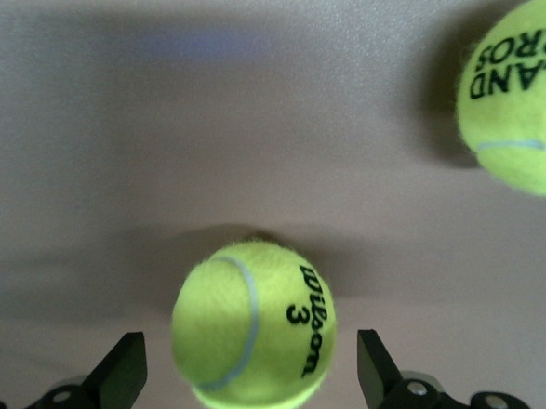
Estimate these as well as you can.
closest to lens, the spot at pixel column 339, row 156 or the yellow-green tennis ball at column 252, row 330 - The yellow-green tennis ball at column 252, row 330.
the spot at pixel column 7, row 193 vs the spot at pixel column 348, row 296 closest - The spot at pixel column 7, row 193.
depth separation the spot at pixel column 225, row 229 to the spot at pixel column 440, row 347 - 3.7 cm.
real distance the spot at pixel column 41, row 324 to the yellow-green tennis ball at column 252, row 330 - 13.1 cm.
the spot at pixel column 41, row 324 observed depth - 18.4 cm.
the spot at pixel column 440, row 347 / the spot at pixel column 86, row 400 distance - 18.2 cm.
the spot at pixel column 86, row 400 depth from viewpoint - 10.3 cm.
